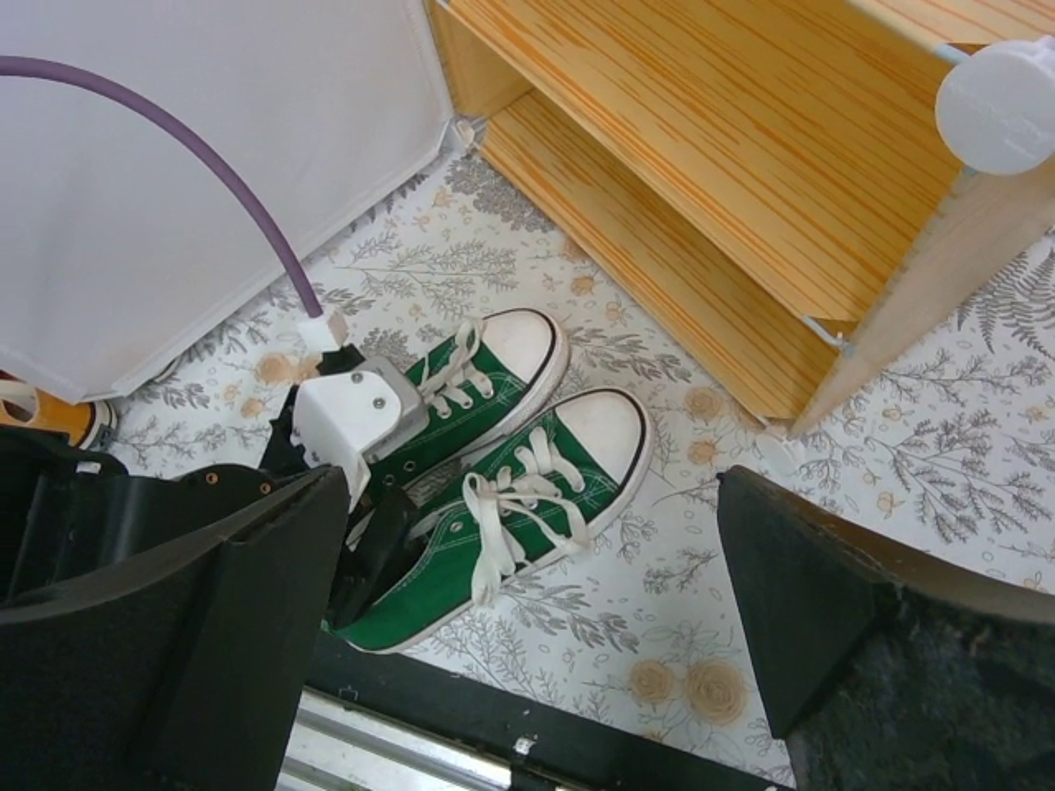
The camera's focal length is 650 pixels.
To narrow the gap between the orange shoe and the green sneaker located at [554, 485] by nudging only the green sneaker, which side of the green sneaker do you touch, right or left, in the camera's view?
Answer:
right
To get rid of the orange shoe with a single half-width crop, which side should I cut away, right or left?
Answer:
left
